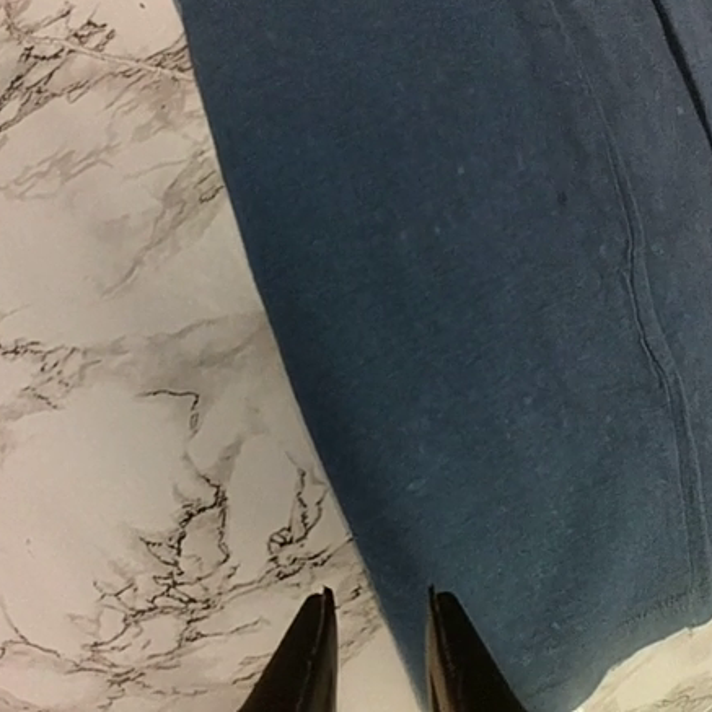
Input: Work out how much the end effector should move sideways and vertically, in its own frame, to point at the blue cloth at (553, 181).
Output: It's 4.7 cm to the right and 6.5 cm up in the gripper's frame.
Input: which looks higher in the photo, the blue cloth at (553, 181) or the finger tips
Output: In the photo, the blue cloth at (553, 181) appears higher than the finger tips.
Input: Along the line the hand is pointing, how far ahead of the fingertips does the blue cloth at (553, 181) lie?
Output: 8.5 cm or so.
